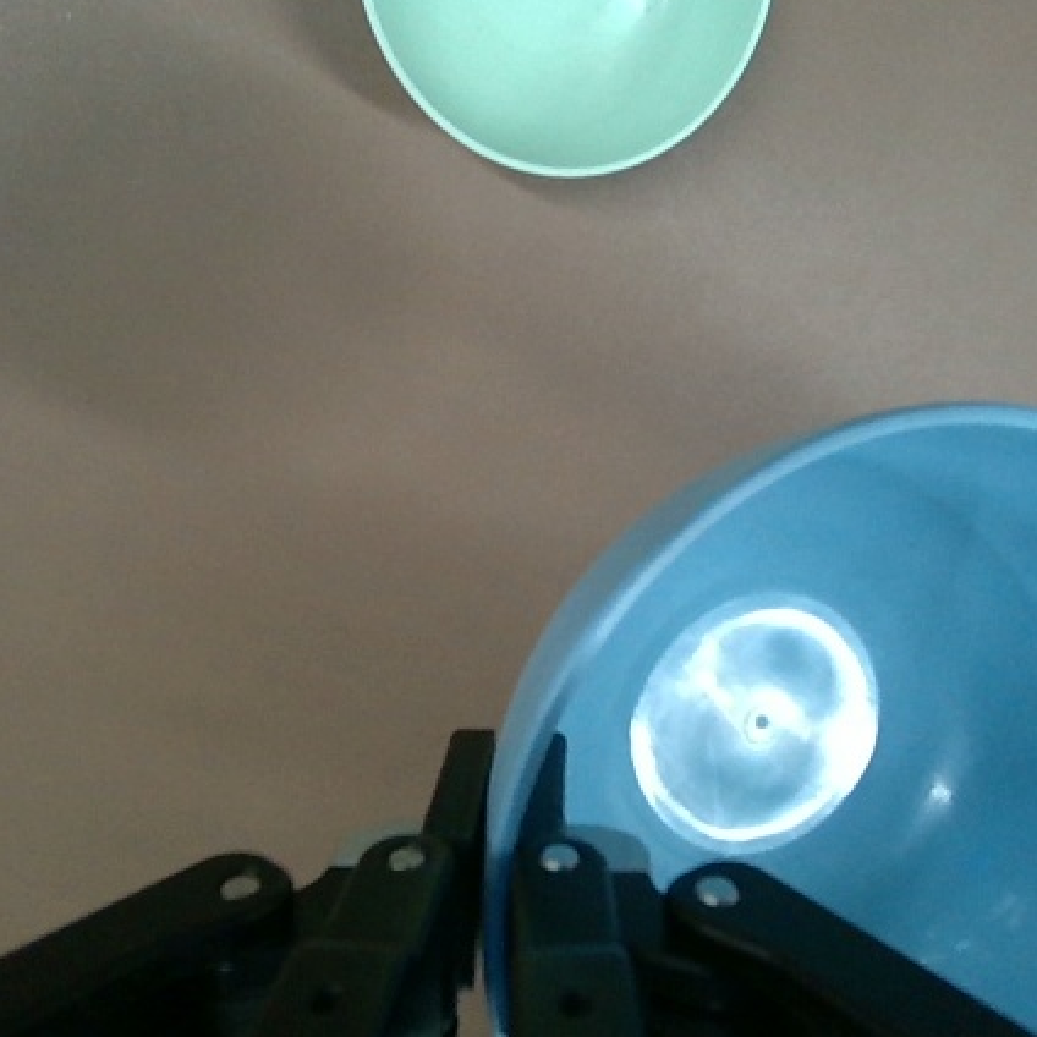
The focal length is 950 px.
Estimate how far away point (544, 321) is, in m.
0.392
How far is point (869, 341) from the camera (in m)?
0.428
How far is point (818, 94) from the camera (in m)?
0.381
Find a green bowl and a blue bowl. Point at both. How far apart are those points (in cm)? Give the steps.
Green bowl: at (571, 13), depth ≈ 34.1 cm
Blue bowl: at (935, 661), depth ≈ 19.3 cm
Gap across the image ≈ 21.6 cm
Depth gap = 34.1 - 19.3 = 14.8 cm
Total distance = sqrt(gap across the image^2 + depth gap^2) = sqrt(21.6^2 + 14.8^2) = 26.2 cm
